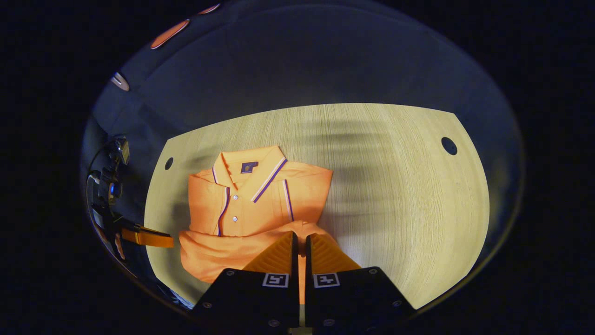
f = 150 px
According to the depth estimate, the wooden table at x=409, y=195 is 20.9 cm from the camera.
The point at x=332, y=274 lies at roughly 6.6 cm from the camera.
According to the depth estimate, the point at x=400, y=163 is 24.3 cm from the camera.
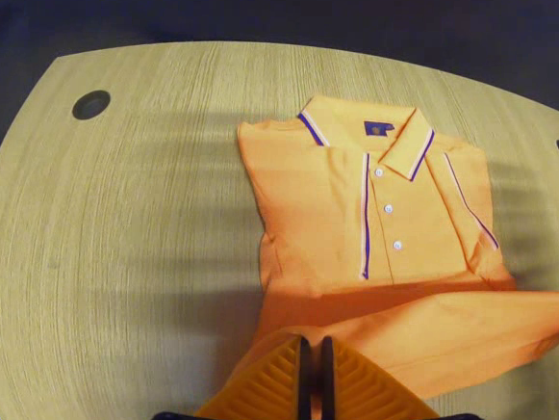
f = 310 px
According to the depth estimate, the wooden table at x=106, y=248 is 28.6 cm from the camera.
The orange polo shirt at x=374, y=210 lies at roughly 31.1 cm from the camera.
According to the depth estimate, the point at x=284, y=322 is 25.7 cm from the camera.
